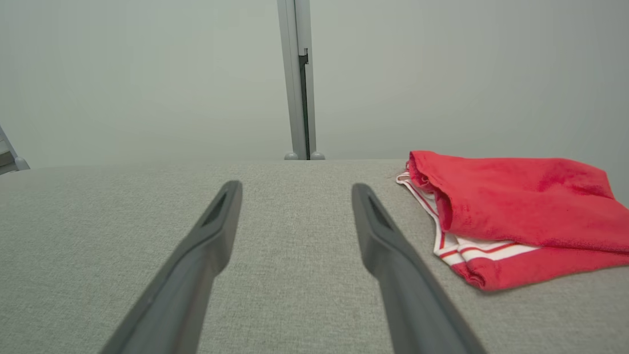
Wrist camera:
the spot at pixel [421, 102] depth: 65.0 cm
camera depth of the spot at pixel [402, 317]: 6.6 cm
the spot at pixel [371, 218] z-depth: 8.7 cm
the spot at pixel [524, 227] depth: 25.4 cm
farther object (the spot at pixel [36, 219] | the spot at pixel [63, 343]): The spot at pixel [36, 219]
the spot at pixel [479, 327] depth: 19.8 cm
